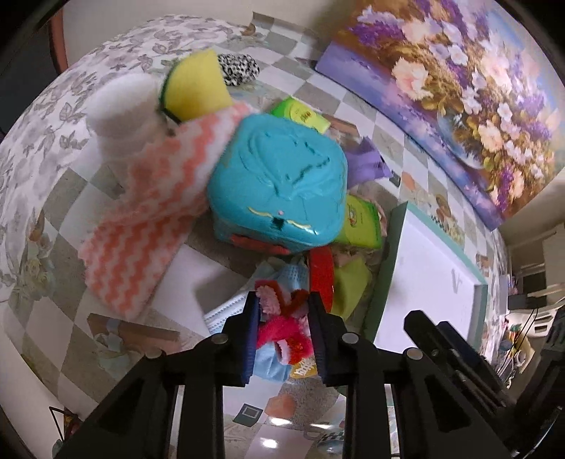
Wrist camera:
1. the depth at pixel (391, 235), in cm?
23.1 cm
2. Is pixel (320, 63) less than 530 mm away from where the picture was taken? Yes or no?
yes
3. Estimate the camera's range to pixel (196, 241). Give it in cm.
17.8 cm
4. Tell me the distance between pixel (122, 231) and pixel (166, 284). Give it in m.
0.058 m
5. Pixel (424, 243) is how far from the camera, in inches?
10.3 in
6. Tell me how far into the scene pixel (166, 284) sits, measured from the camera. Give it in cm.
16.1 cm
